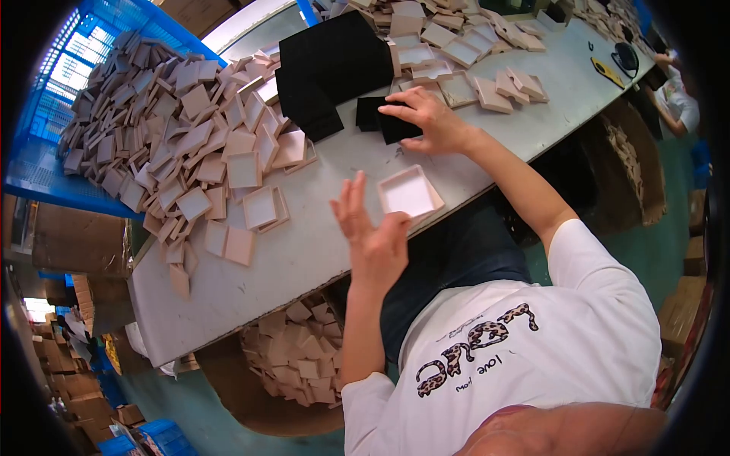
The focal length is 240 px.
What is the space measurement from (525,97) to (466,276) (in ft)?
1.382

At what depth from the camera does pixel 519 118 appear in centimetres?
39.4

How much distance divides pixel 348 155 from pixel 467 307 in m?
0.357

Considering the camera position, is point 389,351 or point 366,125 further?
point 389,351

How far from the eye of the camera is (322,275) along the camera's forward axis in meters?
0.444

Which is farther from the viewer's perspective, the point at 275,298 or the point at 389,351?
the point at 389,351

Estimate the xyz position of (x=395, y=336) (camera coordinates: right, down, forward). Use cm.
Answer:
(7.2, 25.7, 51.4)

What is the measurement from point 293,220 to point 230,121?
1.094 feet

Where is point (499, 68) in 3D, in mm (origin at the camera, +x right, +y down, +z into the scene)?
(323, -387, 397)

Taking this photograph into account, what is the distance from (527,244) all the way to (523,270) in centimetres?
14.3

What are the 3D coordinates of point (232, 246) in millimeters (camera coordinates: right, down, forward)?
(-300, 39, 471)

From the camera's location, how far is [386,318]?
0.541m

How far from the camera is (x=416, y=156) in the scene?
1.404 feet

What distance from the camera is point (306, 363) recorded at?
2.381ft

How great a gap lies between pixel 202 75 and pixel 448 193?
27.96 inches

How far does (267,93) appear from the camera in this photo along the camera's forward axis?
45.9cm

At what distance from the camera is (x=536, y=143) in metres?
0.386

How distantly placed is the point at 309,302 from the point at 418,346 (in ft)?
1.947

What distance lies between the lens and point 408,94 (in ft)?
1.137

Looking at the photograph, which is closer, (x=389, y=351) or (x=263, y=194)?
(x=263, y=194)

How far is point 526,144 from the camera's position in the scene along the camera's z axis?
15.15 inches
